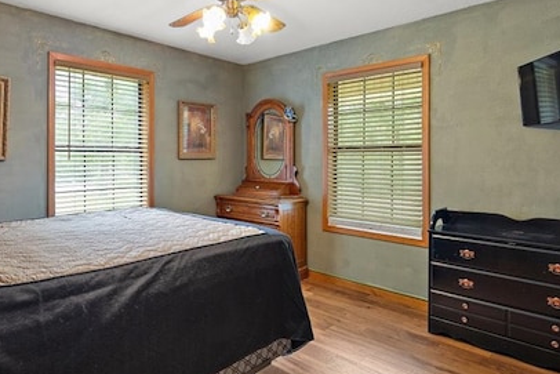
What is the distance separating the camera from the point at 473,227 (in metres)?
3.27

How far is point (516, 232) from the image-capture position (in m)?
3.10

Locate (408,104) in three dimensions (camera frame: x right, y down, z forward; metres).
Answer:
(1.19, -0.79, 3.82)

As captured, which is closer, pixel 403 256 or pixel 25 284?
pixel 25 284

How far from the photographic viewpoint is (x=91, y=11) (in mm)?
3032

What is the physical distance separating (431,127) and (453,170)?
0.43 meters

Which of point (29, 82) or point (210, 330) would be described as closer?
point (210, 330)

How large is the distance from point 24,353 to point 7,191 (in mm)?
2307

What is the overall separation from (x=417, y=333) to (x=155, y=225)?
2206mm

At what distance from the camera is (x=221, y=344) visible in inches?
73.3

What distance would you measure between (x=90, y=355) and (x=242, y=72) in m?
4.28

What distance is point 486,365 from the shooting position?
9.06ft

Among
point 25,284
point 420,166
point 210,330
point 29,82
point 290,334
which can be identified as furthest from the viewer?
point 420,166

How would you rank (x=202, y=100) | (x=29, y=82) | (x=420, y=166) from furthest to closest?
(x=202, y=100)
(x=420, y=166)
(x=29, y=82)

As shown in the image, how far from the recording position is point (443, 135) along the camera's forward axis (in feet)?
11.8

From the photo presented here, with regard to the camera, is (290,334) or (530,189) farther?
(530,189)

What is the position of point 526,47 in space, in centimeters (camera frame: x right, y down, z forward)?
(183, -106, 317)

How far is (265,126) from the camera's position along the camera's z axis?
15.8ft

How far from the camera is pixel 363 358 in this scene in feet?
8.93

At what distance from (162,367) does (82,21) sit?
3.13 metres

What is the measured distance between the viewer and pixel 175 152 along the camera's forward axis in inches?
166

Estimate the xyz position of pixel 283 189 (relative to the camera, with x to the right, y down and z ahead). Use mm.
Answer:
(10, 29, 4516)

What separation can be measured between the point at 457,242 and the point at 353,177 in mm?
1362
